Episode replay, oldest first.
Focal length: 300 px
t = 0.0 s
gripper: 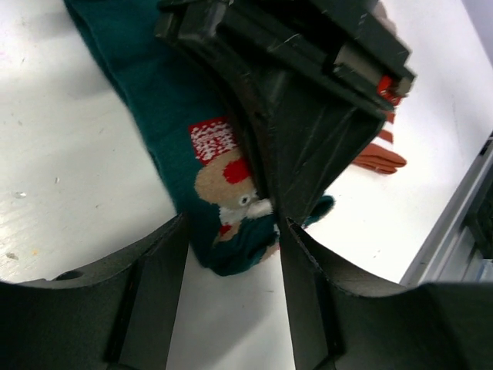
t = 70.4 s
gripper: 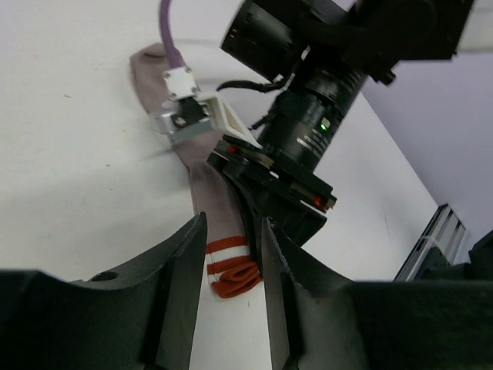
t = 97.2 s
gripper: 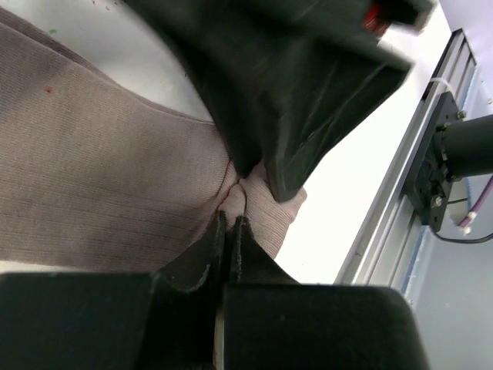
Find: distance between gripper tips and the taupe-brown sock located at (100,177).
0.064 meters.
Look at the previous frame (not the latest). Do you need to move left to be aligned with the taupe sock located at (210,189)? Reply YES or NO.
YES.
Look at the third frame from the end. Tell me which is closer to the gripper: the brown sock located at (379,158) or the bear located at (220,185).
The bear.
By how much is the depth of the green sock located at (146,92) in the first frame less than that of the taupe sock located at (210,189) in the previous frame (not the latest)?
0.165 meters.
